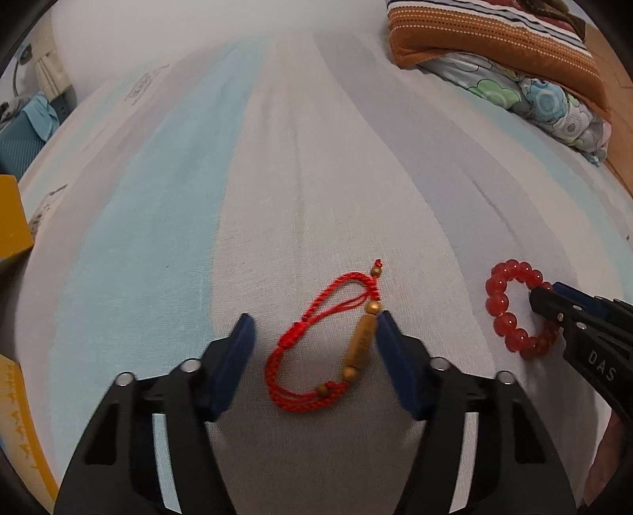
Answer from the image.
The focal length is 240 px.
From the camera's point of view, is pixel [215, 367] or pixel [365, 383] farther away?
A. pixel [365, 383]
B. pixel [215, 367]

A

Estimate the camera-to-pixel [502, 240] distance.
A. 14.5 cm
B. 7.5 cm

A

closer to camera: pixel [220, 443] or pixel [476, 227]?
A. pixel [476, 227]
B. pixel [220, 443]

B

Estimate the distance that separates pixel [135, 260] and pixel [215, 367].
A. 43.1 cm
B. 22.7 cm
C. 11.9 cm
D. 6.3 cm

C

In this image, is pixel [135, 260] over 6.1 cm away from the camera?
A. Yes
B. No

A

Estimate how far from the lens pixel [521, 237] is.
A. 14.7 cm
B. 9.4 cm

A

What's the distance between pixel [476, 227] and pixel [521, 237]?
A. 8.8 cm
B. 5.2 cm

B

